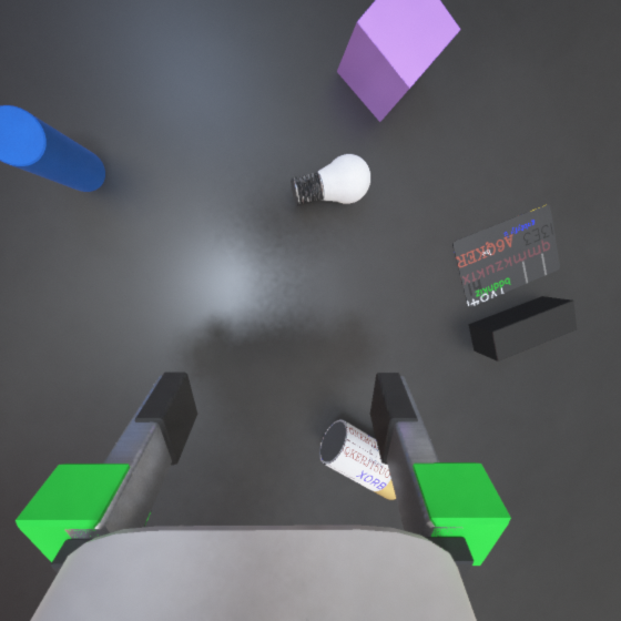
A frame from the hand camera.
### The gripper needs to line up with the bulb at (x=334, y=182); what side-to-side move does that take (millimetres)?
27 millimetres right

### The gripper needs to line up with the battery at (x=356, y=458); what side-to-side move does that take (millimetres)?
44 millimetres right

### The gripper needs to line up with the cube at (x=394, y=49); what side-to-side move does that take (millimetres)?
57 millimetres right

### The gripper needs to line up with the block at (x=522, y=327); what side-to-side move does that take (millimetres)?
168 millimetres right

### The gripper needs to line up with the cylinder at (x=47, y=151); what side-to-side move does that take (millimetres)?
104 millimetres left

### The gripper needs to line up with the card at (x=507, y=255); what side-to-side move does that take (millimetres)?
167 millimetres right

